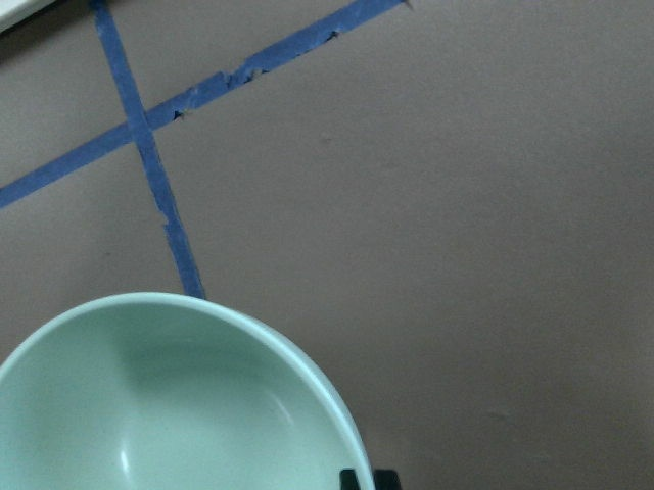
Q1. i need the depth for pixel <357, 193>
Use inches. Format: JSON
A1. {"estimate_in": 7.4}

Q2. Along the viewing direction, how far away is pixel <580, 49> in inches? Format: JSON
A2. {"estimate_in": 6.5}

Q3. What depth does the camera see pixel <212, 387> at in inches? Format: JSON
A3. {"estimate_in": 7.3}

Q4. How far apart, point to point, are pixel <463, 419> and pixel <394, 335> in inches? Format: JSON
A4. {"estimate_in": 1.6}

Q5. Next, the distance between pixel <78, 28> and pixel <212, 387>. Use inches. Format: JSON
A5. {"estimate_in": 7.1}

